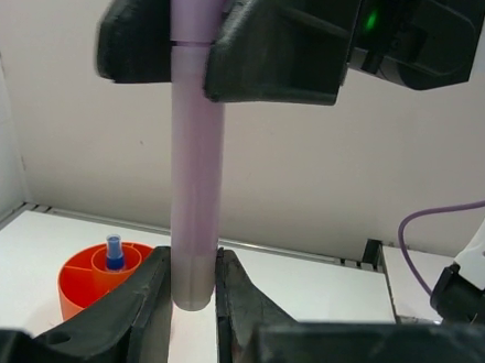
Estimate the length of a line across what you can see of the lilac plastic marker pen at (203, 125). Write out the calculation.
Physical span: about 1.4 cm
Opposite edges: (172, 125), (223, 125)
Span in pixels = 223 - 172 = 51 px
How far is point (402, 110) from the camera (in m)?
0.72
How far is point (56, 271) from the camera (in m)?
0.70
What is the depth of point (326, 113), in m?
0.74
